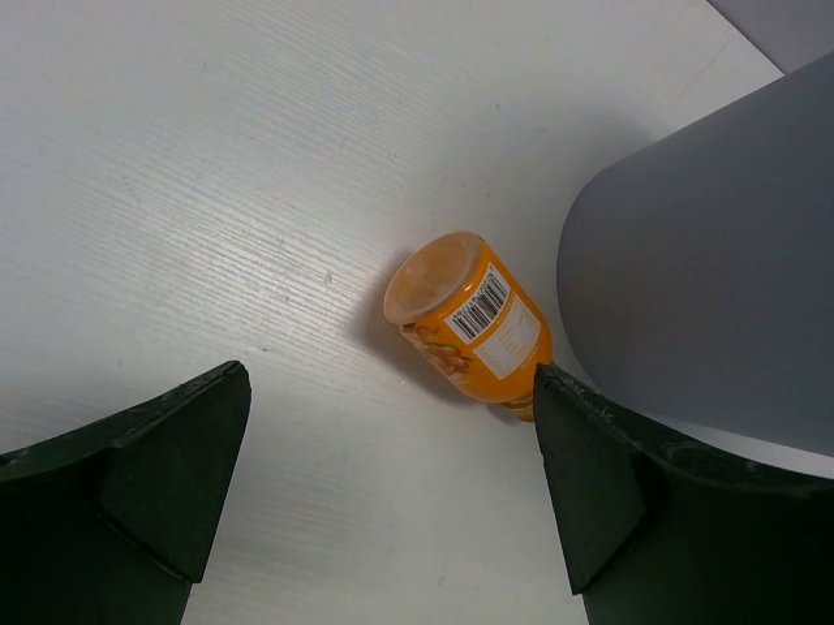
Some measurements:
In order to align with the orange bottle, should the arm translate left or right? Answer: Right
How far forward, along the gripper's axis, is the orange bottle from the tips of the jaws? Answer: 0.072 m
